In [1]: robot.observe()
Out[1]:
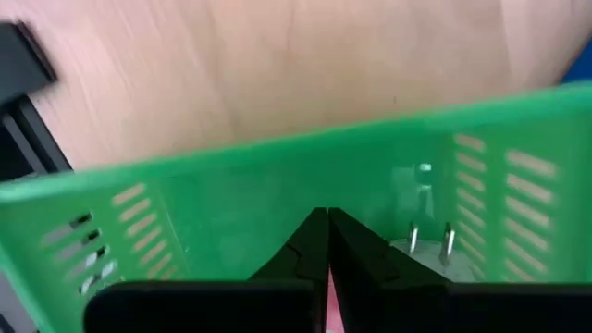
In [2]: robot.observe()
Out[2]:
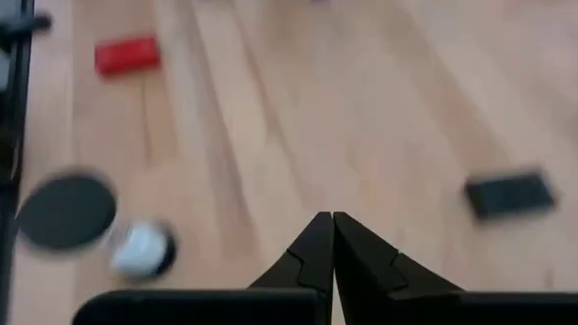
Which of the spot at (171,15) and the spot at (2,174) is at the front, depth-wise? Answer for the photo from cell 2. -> the spot at (2,174)
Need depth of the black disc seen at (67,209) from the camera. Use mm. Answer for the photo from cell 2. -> 170 millimeters
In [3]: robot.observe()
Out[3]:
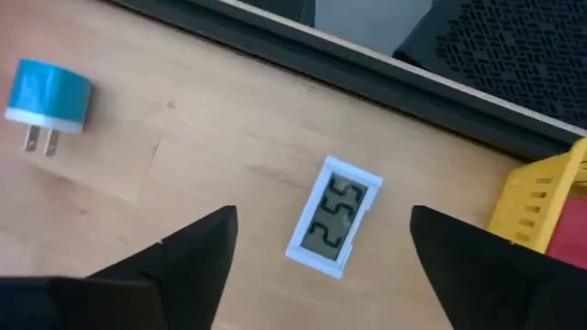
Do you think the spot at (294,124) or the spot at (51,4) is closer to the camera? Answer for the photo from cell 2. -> the spot at (294,124)
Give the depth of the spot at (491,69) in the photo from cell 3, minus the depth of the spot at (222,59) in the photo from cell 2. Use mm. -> -181 millimeters
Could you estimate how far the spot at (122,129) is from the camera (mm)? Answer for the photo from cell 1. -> 130 millimeters
